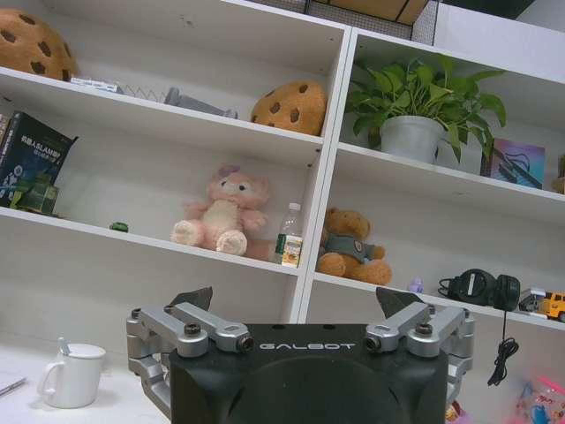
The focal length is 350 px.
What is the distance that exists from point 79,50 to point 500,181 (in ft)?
4.48

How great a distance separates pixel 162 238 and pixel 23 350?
17.69 inches

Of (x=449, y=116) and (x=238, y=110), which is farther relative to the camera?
(x=238, y=110)

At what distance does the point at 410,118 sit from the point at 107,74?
3.185 feet

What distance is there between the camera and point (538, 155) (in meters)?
1.03

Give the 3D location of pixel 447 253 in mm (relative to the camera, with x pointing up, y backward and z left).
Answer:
(-129, -1134, -558)

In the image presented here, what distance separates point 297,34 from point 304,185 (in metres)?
0.45

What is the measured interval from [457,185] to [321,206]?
1.369 feet

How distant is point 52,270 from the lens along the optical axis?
3.379 feet

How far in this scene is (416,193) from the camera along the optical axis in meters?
1.12

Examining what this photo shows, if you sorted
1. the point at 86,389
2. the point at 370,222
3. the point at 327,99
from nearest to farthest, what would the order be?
the point at 86,389 → the point at 327,99 → the point at 370,222

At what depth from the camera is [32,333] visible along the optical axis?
1000 mm

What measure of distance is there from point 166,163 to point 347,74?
2.005ft

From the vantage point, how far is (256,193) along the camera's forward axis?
1.02 meters

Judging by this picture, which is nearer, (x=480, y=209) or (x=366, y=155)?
(x=366, y=155)

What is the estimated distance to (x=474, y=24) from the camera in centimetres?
128.9

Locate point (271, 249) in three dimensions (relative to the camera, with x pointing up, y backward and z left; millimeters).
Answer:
(-106, -1027, 20)

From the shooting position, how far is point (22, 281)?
1019 millimetres

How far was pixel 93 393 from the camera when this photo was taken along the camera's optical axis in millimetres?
677

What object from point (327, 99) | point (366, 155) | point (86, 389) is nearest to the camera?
point (86, 389)

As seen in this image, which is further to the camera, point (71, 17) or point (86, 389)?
point (71, 17)

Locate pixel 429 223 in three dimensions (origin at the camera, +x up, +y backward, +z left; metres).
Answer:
(-0.033, -1.144, -0.503)

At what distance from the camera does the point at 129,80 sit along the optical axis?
1142mm
